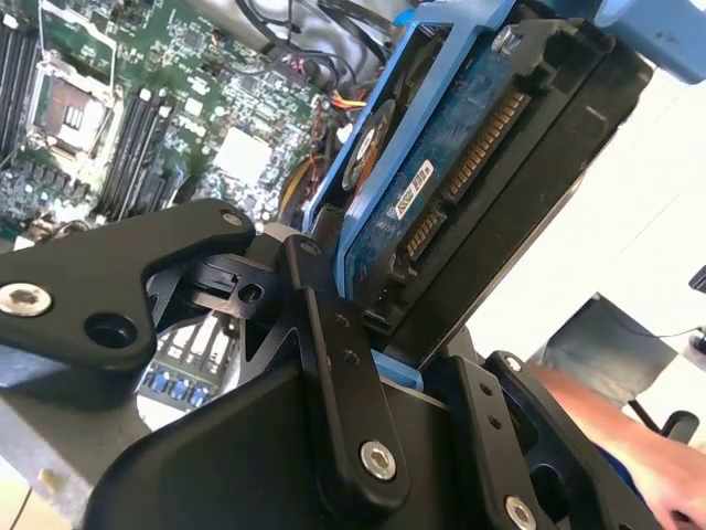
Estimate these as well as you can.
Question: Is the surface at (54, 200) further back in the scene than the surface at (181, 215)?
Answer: Yes.

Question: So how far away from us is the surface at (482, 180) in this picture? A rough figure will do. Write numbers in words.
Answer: Nine centimetres.

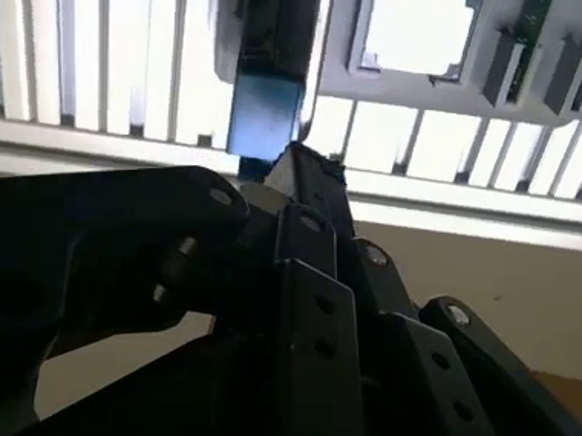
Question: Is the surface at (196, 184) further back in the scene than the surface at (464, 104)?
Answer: No.

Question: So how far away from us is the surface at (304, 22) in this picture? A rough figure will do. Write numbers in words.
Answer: Seventeen centimetres.

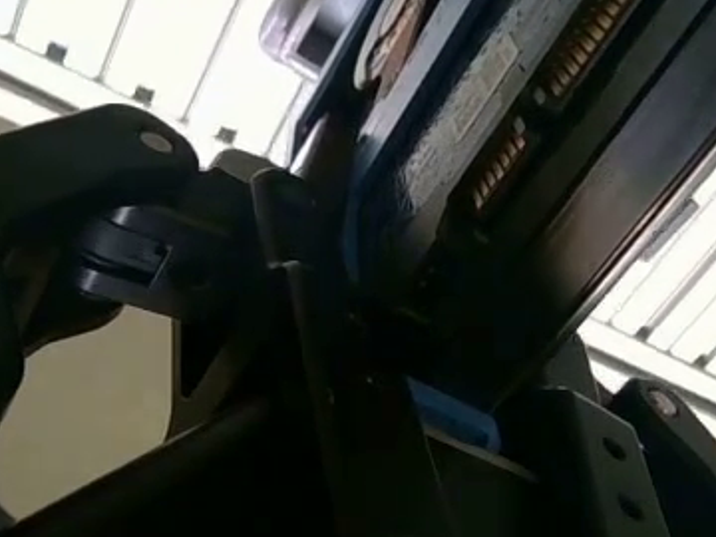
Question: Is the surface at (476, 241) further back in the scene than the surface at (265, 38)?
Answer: No.

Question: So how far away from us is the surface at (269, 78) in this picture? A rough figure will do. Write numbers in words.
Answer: Thirty-four centimetres.

